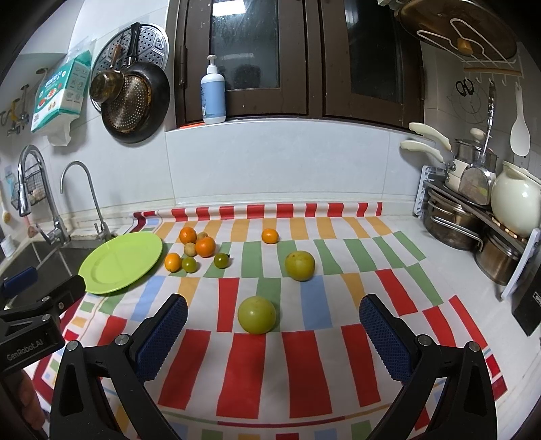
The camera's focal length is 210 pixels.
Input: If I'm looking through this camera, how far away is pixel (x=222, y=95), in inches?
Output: Around 16.6 inches.
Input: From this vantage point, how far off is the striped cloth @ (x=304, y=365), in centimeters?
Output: Around 20.7 centimeters.
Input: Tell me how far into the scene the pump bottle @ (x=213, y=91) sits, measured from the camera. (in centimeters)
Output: Around 40.3 centimeters.
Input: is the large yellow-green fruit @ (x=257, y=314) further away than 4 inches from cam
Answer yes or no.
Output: Yes.
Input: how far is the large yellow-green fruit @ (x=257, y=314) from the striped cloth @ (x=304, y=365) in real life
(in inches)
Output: Around 3.3 inches.
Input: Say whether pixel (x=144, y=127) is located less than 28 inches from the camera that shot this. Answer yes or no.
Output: Yes.
